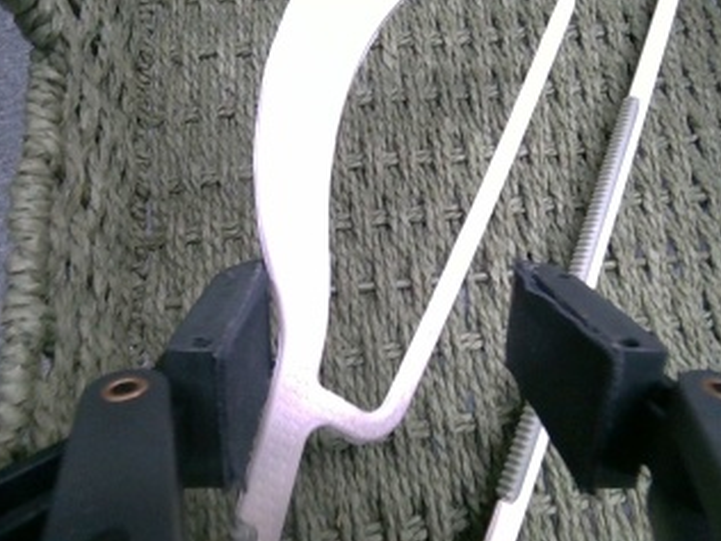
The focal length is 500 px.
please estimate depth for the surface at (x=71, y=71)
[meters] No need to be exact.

The camera sees the surface at (x=71, y=71) at a depth of 0.11 m.

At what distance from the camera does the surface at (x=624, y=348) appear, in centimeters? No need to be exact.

Relative to the camera, the surface at (x=624, y=348) sits at a depth of 7 cm.

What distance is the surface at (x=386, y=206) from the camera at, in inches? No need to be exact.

The surface at (x=386, y=206) sits 7 in from the camera.

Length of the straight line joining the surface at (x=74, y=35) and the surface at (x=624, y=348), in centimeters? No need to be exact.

The distance separating the surface at (x=74, y=35) and the surface at (x=624, y=348) is roughly 13 cm.

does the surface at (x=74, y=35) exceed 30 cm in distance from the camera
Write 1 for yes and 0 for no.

0

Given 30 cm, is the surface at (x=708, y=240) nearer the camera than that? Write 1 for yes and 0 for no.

1

